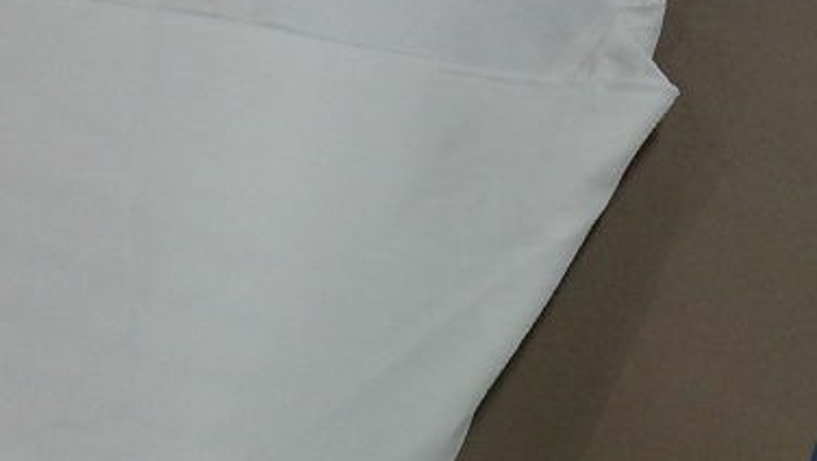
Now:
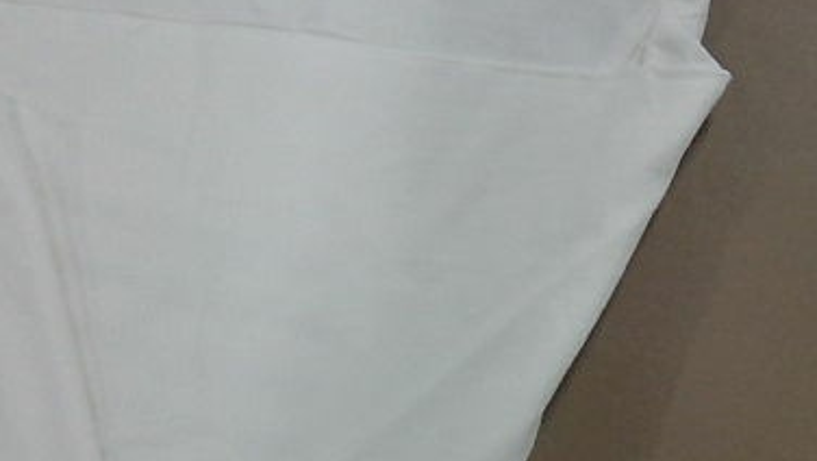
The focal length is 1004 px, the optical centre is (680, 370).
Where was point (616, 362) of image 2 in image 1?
[549, 369]
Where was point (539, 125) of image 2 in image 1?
[486, 128]
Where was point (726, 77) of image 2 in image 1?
[674, 92]
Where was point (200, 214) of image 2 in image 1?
[141, 198]
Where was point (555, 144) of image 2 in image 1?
[500, 148]
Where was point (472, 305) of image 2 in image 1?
[408, 305]
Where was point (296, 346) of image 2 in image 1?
[229, 337]
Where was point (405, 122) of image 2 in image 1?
[351, 118]
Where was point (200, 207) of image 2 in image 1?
[141, 192]
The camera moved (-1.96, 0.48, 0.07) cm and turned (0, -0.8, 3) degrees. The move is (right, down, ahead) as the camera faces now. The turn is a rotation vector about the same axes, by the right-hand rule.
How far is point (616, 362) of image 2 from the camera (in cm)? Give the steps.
In image 1: (549, 369)
Lens distortion: small
Corrected for the turn = (549, 369) rotated by (0, 0.8, -3) degrees = (563, 375)
Shift in x = 563 - 616 = -53 px
Pixels from centre = 563 - 680 = -117 px
Depth = (focal length × move right - pixels from centre × move ahead) / shift = (1004 × (-1.96) - (-117) × 0.07) / (-53) = (-1967.84 - (-8.19)) / (-53) = -1959.65 / (-53) = 37.0 cm
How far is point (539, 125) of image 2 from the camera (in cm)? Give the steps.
In image 1: (486, 128)
Lens distortion: small
Corrected for the turn = (486, 128) rotated by (0, 0.8, -3) degrees = (488, 139)
Shift in x = 488 - 539 = -51 px
Pixels from centre = 488 - 680 = -192 px
Depth = (focal length × move right - pixels from centre × move ahead) / shift = (1004 × (-1.96) - (-192) × 0.07) / (-51) = (-1967.84 - (-13.44)) / (-51) = -1954.4 / (-51) = 38.3 cm
